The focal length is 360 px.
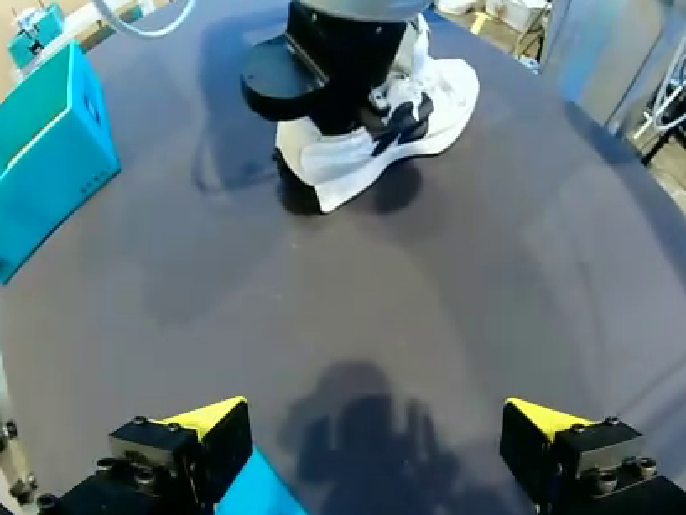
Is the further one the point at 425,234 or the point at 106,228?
the point at 106,228

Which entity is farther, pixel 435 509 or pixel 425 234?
pixel 425 234

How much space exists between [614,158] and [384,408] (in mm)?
473

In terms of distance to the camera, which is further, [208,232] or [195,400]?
[208,232]

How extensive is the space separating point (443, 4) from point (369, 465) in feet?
8.556

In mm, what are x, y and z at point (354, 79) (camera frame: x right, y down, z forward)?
(6, -131, 238)

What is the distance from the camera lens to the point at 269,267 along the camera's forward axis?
1.184ft

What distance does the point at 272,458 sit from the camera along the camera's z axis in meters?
0.280

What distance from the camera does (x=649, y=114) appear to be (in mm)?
1318

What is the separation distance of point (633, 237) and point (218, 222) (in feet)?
1.690

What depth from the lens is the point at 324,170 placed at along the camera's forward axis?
1.106 feet

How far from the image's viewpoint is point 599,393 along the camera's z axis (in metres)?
0.274

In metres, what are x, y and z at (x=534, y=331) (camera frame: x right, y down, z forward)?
(0.189, 0.073, 0.310)

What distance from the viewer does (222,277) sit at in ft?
1.181

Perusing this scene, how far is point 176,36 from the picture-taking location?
622mm

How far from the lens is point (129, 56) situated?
0.617 metres

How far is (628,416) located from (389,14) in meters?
0.421
